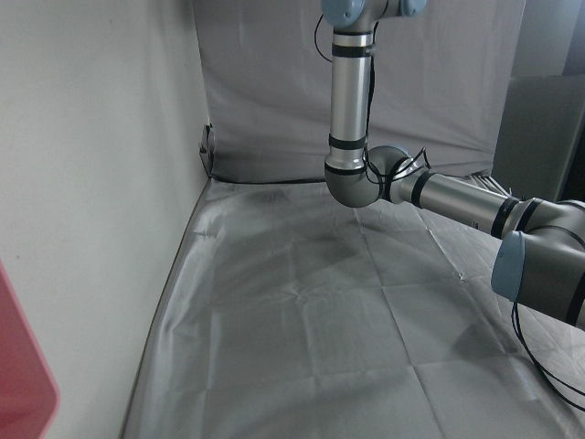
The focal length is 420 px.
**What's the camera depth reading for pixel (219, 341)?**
~79.0 centimetres

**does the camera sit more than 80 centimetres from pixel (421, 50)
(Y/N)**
Y

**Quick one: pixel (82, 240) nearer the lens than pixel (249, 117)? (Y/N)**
Y

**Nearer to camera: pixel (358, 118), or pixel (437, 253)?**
pixel (358, 118)

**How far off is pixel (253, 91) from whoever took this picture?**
~131.7 centimetres

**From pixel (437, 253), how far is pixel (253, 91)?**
~73.7 centimetres

